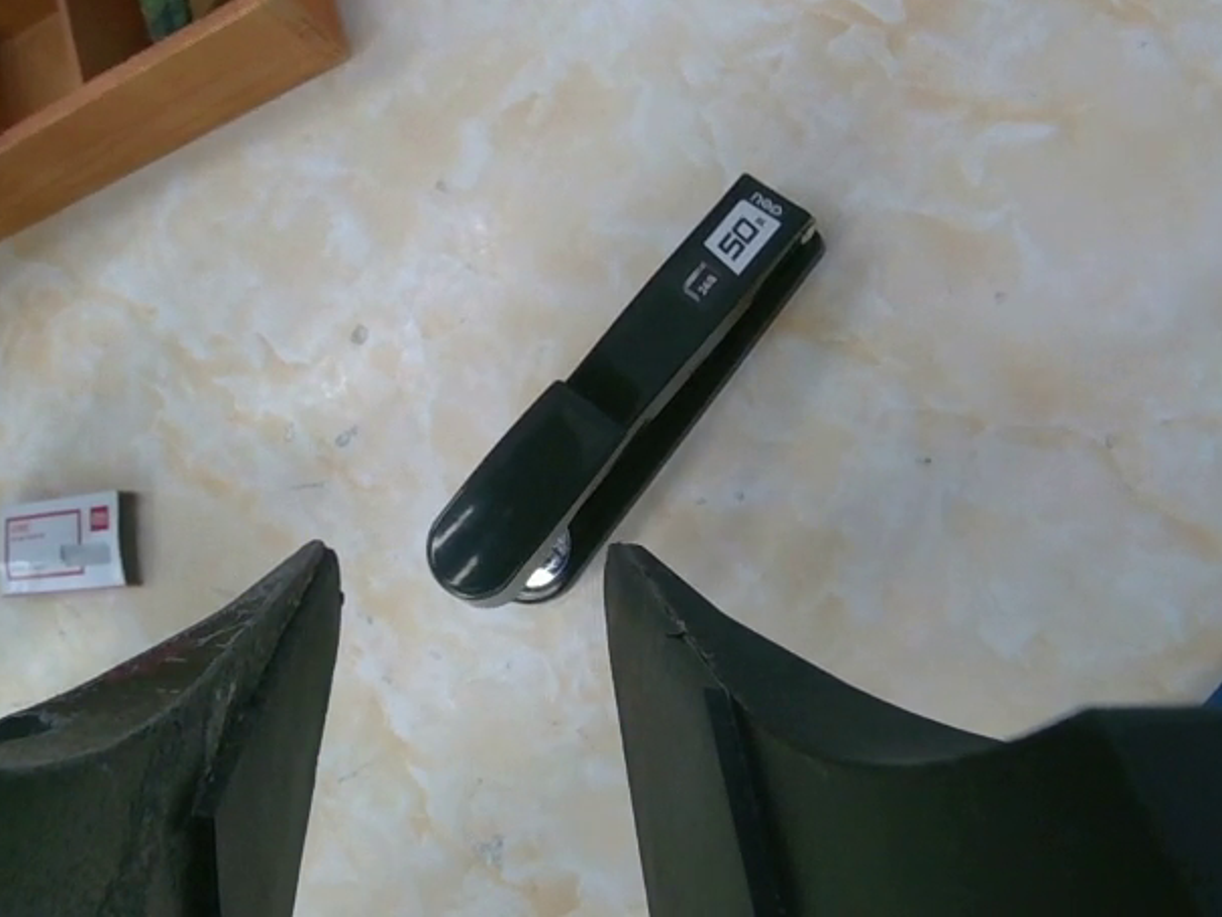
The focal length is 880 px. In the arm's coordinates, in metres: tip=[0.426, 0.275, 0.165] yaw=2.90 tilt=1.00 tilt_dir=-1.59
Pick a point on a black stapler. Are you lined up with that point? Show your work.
Black stapler: at (538, 507)
Where the gripper would land if lowered vertically: (634, 540)
Offset right in the picture ≈ -0.013 m
Offset up in the picture ≈ 0.010 m
Picture right, in the arm's axes = (cos(yaw), sin(yaw)) = (cos(2.90), sin(2.90)) = (-0.971, 0.239)
Picture up, in the arm's axes = (-sin(yaw), cos(yaw)) = (-0.239, -0.971)
Move = offset right · picture right + offset up · picture up = -0.013 · (-0.971, 0.239) + 0.010 · (-0.239, -0.971) = (0.010, -0.013) m
New position = tip + move = (0.426, 0.275) + (0.010, -0.013) = (0.436, 0.262) m
Distance to move = √(0.010² + (-0.013)²) = 0.016 m
Lined up (within 0.02 m)? 0.016 < 0.02, so yes
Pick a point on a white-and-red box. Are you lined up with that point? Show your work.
White-and-red box: at (61, 534)
Where the gripper would land if lowered vertically: (634, 540)
Offset right in the picture ≈ -0.237 m
Offset up in the picture ≈ 0.001 m
Picture right, in the arm's axes = (cos(yaw), sin(yaw)) = (cos(2.90), sin(2.90)) = (-0.971, 0.239)
Picture up, in the arm's axes = (-sin(yaw), cos(yaw)) = (-0.239, -0.971)
Move = offset right · picture right + offset up · picture up = -0.237 · (-0.971, 0.239) + 0.001 · (-0.239, -0.971) = (0.230, -0.058) m
New position = tip + move = (0.426, 0.275) + (0.230, -0.058) = (0.656, 0.217) m
Distance to move = √(0.230² + (-0.058)²) = 0.237 m
Lined up (within 0.02 m)? 0.237 ≥ 0.02, so no
